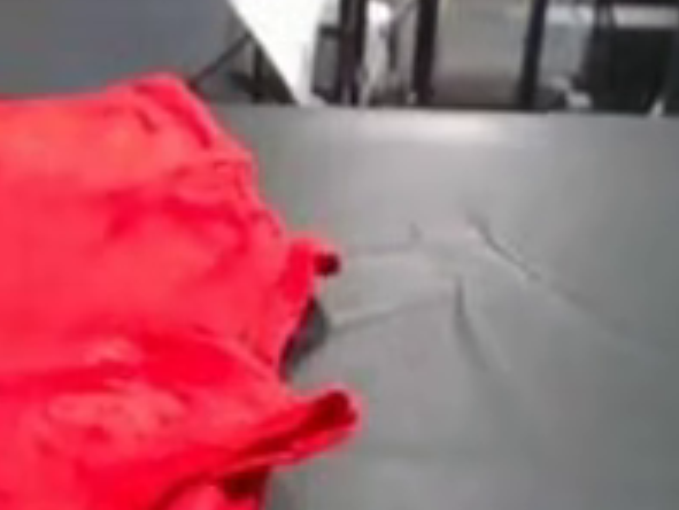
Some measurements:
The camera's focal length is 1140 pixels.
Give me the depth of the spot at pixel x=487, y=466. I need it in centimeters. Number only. 30.8
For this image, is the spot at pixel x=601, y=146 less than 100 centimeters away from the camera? Yes.
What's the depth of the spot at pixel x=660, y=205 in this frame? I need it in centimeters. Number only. 50.5
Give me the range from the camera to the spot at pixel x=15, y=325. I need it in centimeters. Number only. 34.7
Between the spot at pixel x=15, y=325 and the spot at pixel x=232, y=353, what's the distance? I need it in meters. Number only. 0.078
